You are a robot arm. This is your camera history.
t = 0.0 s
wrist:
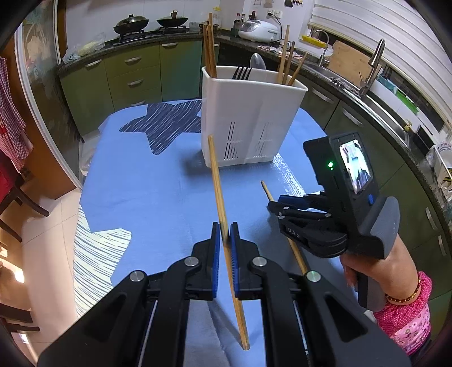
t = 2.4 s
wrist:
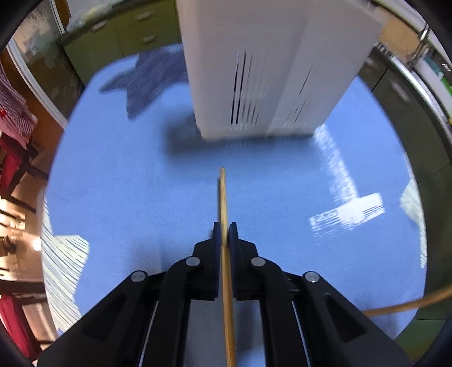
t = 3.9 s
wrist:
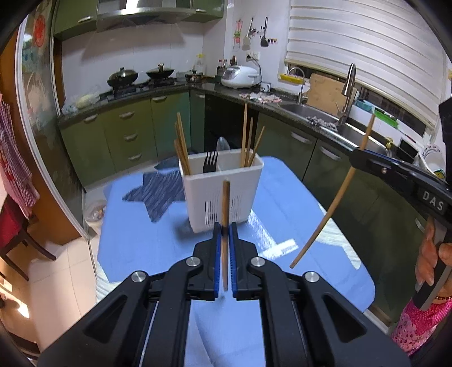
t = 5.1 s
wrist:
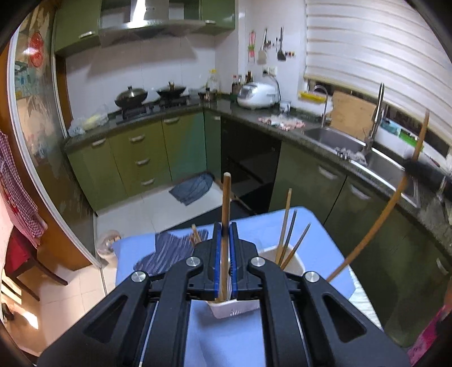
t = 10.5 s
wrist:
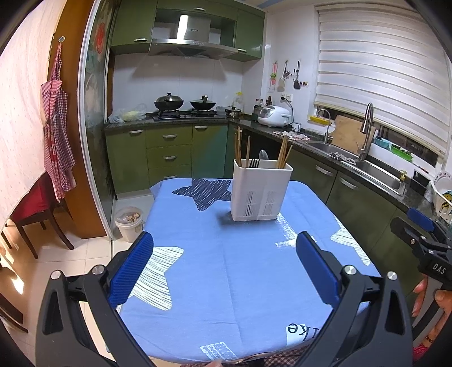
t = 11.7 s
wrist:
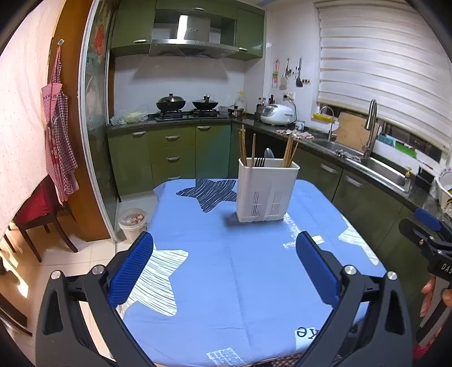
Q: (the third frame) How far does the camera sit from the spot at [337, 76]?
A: 93 cm.
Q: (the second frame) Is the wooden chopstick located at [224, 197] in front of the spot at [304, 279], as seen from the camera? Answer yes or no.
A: No.
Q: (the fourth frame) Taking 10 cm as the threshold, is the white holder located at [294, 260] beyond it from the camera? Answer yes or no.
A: Yes.
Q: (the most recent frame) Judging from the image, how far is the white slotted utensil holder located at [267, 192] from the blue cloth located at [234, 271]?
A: 20 cm.
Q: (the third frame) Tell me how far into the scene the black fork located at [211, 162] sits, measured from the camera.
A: 33 cm.
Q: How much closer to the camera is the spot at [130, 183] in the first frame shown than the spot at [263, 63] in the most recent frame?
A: 147 cm.
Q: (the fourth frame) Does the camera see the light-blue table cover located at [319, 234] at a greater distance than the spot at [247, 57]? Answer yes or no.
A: No.
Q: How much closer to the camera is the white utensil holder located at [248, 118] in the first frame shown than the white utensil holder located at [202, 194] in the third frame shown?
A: 7 cm.
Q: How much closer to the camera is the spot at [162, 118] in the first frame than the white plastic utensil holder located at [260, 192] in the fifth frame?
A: 6 cm.
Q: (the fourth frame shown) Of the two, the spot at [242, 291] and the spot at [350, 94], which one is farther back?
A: The spot at [350, 94].
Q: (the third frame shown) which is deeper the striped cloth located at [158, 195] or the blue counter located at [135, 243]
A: The striped cloth.
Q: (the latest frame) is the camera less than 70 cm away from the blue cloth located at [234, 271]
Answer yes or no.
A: Yes.
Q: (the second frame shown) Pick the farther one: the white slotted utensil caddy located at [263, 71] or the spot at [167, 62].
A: The spot at [167, 62].
